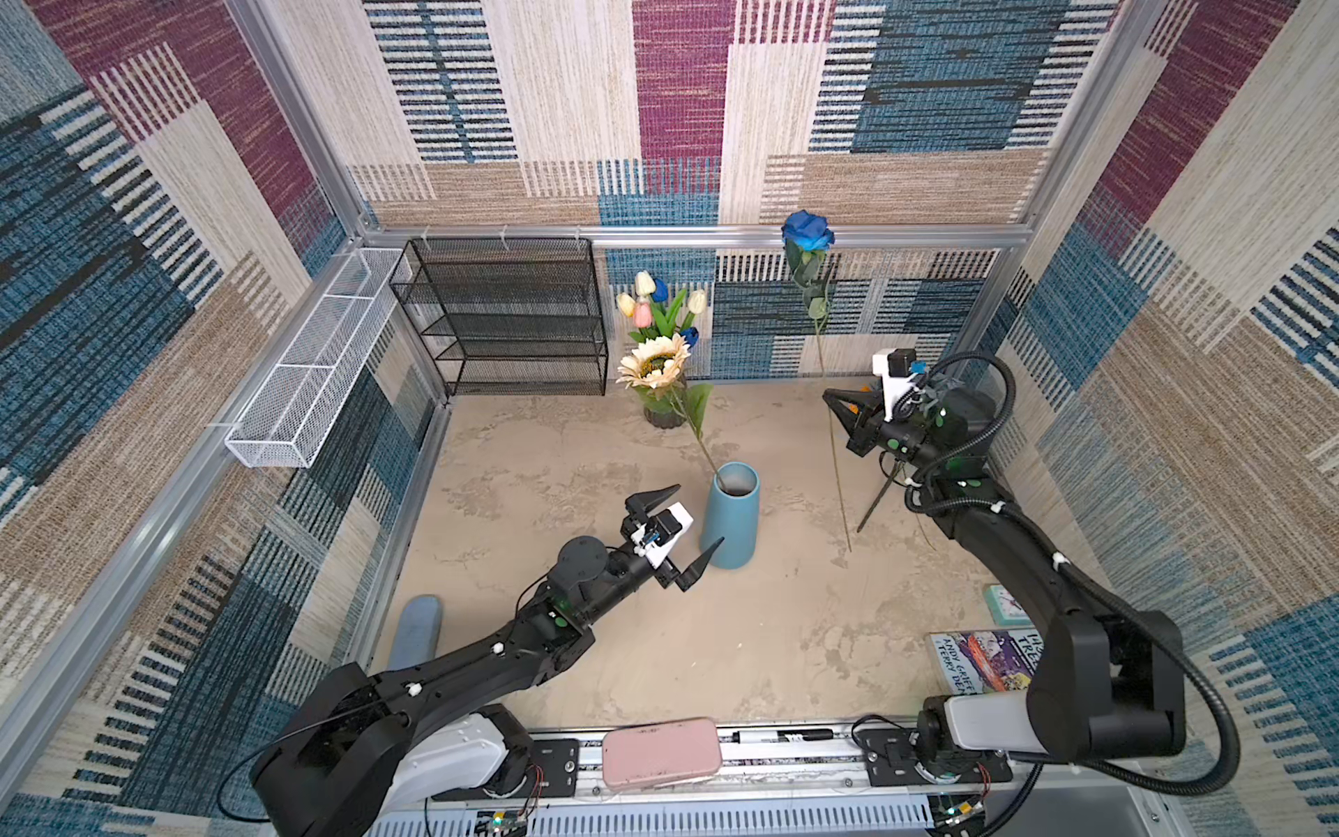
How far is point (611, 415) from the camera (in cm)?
118.2
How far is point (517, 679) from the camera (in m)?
0.564
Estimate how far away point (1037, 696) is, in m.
0.476
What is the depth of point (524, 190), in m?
0.915
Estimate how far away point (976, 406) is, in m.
0.630
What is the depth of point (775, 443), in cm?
114.3
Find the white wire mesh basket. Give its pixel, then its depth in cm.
(307, 388), 75.4 cm
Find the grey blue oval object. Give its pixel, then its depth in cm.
(418, 632), 84.0 cm
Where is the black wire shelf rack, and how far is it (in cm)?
(494, 316), 113.0 cm
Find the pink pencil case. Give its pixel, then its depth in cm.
(690, 750), 74.7 cm
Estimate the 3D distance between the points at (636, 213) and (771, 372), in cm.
51.0
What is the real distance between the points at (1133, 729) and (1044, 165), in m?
0.891
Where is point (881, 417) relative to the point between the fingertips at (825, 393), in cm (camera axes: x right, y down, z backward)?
5.0, 3.8, 8.8
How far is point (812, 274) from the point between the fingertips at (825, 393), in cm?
17.6
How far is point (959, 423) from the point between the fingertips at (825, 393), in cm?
20.6
